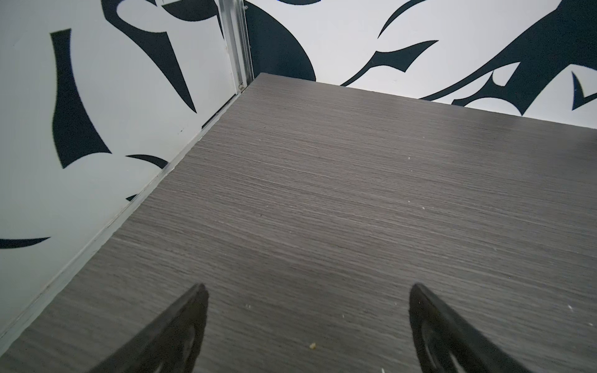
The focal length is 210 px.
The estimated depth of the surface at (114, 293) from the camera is 16.1 centimetres.
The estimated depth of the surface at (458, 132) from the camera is 31.8 centimetres.
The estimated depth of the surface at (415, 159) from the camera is 27.4 centimetres.
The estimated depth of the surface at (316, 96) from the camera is 37.3 centimetres.
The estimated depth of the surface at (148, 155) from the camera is 28.3 centimetres.
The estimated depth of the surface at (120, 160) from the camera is 24.6 centimetres.
